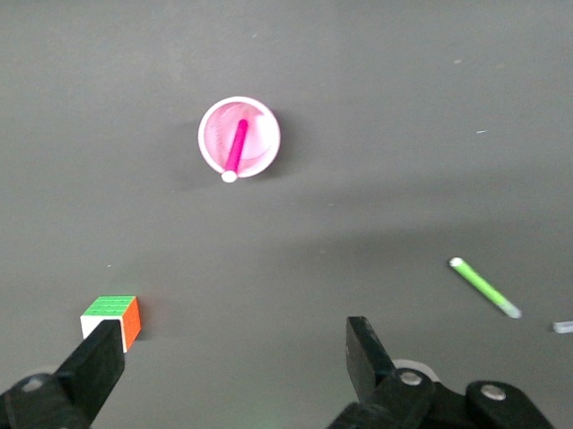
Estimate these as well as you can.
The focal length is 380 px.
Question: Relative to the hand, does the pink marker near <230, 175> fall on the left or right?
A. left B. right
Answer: A.

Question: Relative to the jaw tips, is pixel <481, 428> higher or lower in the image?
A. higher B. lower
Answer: B.

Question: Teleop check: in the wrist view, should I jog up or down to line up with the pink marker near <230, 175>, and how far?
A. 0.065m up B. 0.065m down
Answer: A.

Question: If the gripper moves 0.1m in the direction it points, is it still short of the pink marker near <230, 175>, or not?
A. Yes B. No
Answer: A.

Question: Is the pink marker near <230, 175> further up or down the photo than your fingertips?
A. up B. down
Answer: A.

